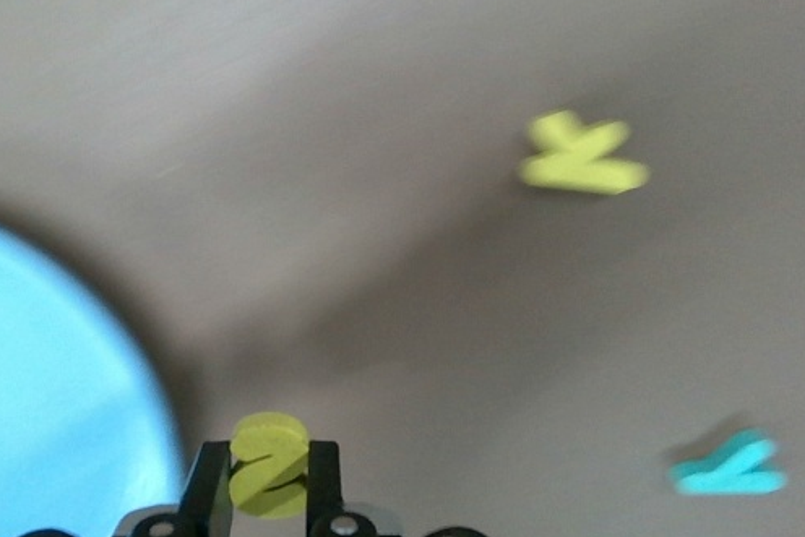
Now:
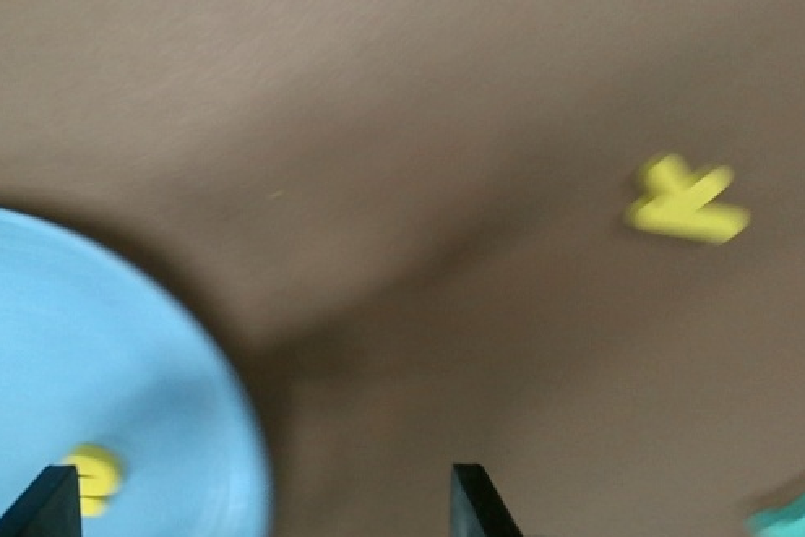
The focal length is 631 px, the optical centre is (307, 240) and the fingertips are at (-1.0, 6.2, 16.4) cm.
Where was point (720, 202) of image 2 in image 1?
[617, 156]
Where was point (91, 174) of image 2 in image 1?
out of view
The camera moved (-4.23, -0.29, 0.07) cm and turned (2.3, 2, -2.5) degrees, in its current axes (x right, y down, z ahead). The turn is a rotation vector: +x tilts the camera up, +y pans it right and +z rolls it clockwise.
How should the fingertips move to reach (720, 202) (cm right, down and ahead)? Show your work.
Same point in image 1: (617, 156)
Lens distortion: small
Corrected for the turn = (617, 156) rotated by (-2.3, -2, 2.5) degrees = (592, 196)
Parallax in x = 592 - 720 = -128 px
Pixels from centre = 592 - 307 = 285 px
Depth = (focal length * move right - pixels from centre * move ahead) / parallax = (631 * (-4.23) - 285 * 0.07) / (-128) = (-2669.13 - 19.95) / (-128) = -2689.08 / (-128) = 21.0 cm
Right of the camera ≈ 13.9 cm
Down from the camera ≈ -1.3 cm
From the fingertips = (right, down, depth) - fingertips = (13.9, -1.3, 21.0) - (-1.0, 6.2, 16.4) = (14.9, -7.5, 4.6) cm
Between the fingers? no
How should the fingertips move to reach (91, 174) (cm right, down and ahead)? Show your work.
Same point in image 1: out of view, so can't triangulate
Estimated depth ≈ 20.9 cm
Right of the camera = (x - centre x) * depth / focal length = (91 - 307) * 20.9 / 631 = -7.2 cm
Down from the camera = (y - centre y) * depth / focal length = (174 - 240) * 20.9 / 631 = -2.2 cm
From the fingertips = (right, down, depth) - fingertips = (-7.2, -2.2, 20.9) - (-1.0, 6.2, 16.4) = (-6.2, -8.4, 4.5) cm
Between the fingers? no
